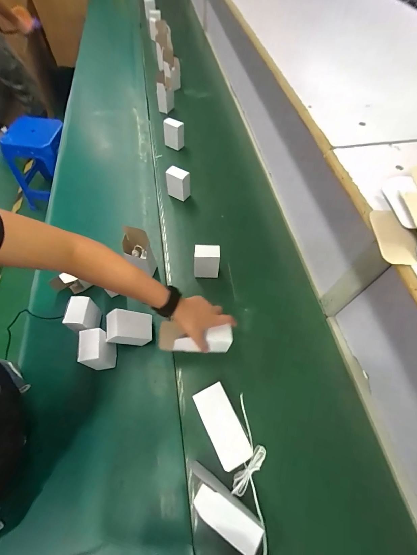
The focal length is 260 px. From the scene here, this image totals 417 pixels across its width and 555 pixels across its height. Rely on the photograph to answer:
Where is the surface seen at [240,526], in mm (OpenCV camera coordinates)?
(52, 399, 416)

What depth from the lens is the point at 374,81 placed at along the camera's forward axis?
78.0 cm

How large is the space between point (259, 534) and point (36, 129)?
218.9cm

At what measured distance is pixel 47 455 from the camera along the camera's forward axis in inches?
23.07

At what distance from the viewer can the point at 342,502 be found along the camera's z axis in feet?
1.485

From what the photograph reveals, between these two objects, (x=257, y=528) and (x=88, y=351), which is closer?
(x=257, y=528)

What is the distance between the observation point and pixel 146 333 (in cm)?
59.2

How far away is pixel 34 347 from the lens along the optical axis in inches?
27.25

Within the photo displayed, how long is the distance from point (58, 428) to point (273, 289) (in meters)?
0.897

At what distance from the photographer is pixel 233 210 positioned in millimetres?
1060

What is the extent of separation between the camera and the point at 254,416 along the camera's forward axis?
1.769 feet

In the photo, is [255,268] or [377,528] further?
[255,268]

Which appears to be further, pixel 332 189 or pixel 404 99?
pixel 332 189

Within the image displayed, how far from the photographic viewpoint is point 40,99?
2008 mm

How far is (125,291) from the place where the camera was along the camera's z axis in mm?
447

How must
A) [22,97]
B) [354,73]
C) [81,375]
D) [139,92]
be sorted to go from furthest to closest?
[22,97], [139,92], [354,73], [81,375]

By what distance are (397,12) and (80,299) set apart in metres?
1.037

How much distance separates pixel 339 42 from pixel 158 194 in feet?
2.309

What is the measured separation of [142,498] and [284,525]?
0.259 m

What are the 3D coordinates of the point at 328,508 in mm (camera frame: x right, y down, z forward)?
(211, 406, 455)

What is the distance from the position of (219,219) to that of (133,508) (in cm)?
93.5

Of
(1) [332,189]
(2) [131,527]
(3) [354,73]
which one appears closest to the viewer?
(2) [131,527]

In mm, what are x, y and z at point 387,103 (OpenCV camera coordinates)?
(571, -555, 827)
